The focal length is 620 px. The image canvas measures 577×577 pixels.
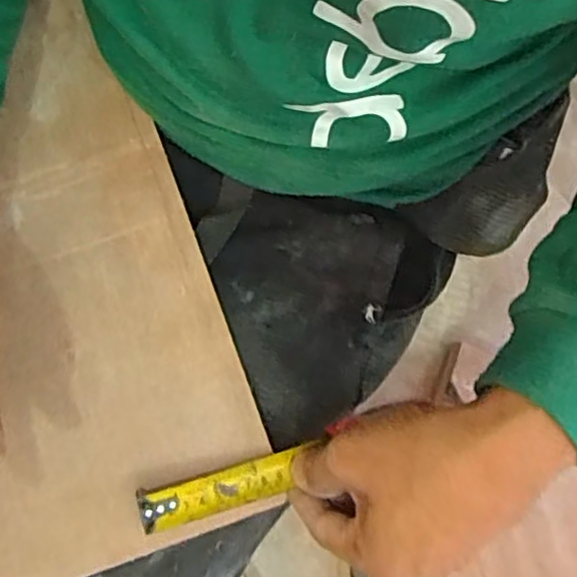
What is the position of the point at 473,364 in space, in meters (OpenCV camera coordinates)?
(0.152, 0.058, 0.592)

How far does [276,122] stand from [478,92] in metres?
0.114

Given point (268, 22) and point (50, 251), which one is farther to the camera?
point (50, 251)

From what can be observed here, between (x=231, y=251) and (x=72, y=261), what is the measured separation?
0.365ft

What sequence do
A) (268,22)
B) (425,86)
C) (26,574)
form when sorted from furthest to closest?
(26,574) → (425,86) → (268,22)

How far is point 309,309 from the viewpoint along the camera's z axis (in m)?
0.447

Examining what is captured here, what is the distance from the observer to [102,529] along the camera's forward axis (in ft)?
1.327

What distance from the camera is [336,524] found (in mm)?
384

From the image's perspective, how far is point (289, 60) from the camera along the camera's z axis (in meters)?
0.319

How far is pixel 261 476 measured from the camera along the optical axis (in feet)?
1.366

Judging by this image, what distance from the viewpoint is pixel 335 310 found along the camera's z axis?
450mm

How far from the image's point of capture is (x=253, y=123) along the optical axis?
348 millimetres

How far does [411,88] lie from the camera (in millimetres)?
347

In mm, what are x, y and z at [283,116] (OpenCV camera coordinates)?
(-3, -97, 344)

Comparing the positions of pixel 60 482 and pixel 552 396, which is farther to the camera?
pixel 60 482

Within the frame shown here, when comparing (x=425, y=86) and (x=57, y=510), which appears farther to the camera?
(x=57, y=510)

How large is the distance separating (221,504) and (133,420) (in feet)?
0.240

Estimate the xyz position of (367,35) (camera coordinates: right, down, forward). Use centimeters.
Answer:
(3.7, -11.9, 28.9)

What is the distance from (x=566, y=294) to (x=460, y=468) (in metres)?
0.098

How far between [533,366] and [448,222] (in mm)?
161

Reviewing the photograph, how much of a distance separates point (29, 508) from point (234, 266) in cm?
20.2

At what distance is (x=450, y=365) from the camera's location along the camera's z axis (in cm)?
60.0

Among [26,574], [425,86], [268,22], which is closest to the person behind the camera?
[268,22]
